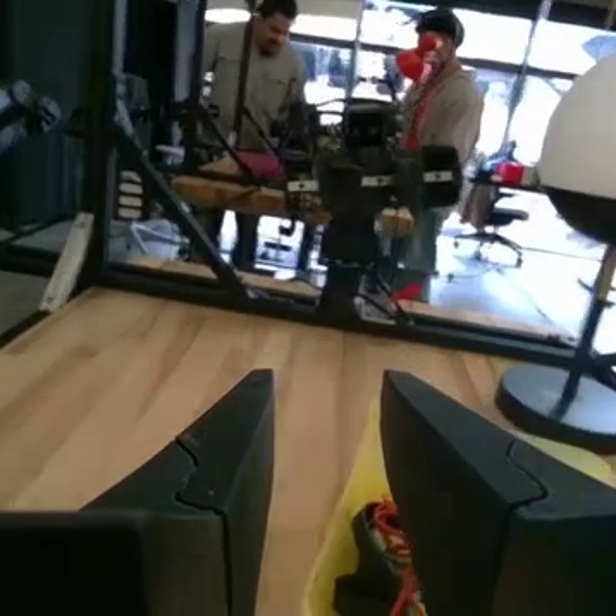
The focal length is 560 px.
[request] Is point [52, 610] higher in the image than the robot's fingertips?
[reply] no
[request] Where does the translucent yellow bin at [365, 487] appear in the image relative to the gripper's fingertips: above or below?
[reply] below
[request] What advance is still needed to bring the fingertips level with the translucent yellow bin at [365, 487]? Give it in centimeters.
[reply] 25.5 cm
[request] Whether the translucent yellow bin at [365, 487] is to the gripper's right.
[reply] yes
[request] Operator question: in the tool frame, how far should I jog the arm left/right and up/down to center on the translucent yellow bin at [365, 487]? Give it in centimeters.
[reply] right by 5.1 cm / down by 22.6 cm
